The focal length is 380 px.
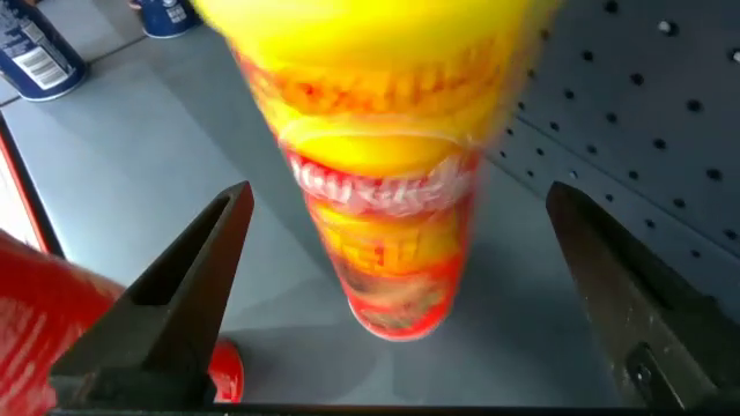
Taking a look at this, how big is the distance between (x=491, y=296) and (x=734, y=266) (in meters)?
0.124

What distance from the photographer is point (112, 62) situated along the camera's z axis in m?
0.392

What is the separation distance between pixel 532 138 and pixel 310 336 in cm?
19.3

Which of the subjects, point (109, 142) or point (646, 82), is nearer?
point (646, 82)

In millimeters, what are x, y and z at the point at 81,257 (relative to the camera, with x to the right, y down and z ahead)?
(-203, 34, 269)

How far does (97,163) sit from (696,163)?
41.0 centimetres

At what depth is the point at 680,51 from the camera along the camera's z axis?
159 mm

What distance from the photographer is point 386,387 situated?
21.4 centimetres

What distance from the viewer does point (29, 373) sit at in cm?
10.9

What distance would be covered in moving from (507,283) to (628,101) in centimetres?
12.4

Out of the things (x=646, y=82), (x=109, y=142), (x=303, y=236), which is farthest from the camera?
(x=109, y=142)

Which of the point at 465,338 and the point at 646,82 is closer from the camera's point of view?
the point at 646,82

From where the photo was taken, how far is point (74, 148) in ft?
1.076

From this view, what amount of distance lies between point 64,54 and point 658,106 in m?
0.475

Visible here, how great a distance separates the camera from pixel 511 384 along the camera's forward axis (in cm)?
21.2

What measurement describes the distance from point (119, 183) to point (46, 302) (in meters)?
0.218

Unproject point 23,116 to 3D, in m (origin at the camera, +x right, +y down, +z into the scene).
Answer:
(-0.321, -0.088, 0.354)

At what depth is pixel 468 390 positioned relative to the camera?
0.212 m

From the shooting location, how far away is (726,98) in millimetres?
157

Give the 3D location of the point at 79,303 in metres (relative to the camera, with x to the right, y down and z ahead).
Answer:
(-0.097, 0.032, 0.128)

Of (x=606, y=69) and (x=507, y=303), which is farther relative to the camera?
(x=507, y=303)

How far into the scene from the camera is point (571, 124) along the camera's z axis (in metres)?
0.222

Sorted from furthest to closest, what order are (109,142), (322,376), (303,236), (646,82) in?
1. (109,142)
2. (303,236)
3. (322,376)
4. (646,82)
